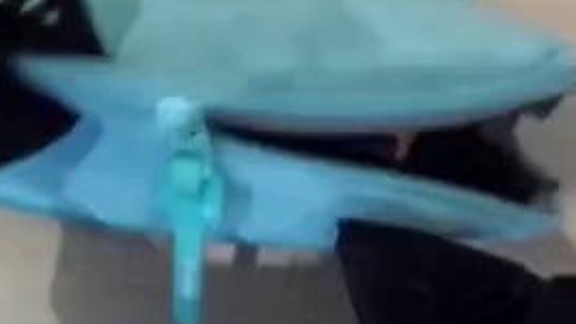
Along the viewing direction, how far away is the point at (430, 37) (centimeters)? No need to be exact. about 22 cm
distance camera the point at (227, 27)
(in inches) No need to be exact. about 9 in
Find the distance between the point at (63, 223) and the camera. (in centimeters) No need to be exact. about 29 cm
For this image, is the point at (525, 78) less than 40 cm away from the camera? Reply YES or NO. YES
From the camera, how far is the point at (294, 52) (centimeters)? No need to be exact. about 22 cm
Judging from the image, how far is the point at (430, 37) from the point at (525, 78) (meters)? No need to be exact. about 0.03 m
